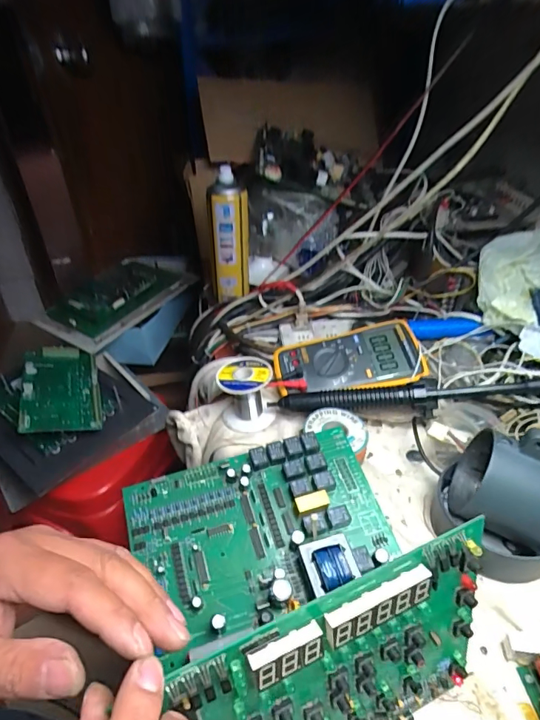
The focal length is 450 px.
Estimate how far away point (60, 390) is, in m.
0.743
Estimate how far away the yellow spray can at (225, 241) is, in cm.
73.1
